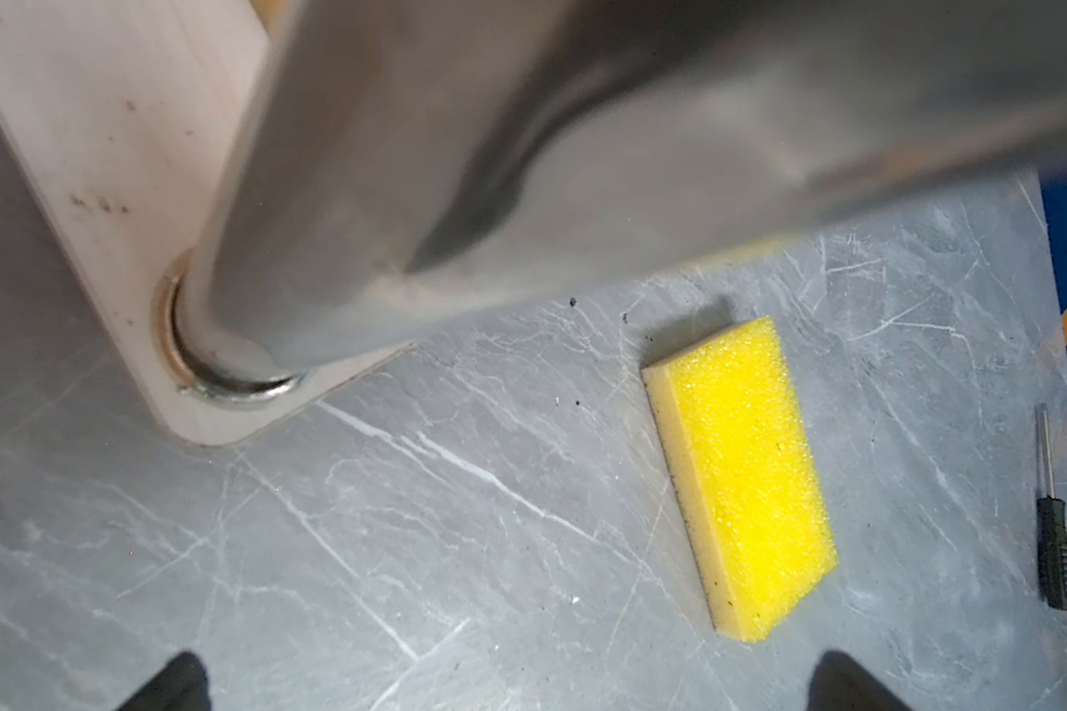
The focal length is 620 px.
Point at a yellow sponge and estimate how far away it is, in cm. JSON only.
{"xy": [722, 387], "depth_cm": 27.6}
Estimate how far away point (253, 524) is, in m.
0.180
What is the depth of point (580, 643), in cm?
23.8
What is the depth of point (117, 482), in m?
0.163
